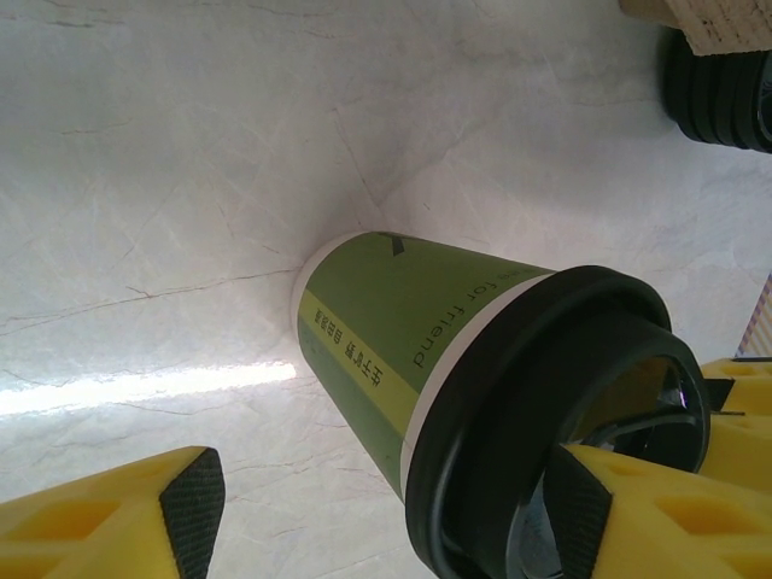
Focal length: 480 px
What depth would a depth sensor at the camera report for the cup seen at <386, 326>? 12.5 cm
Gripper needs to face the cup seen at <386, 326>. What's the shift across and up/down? 0.1 cm right, 0.9 cm up
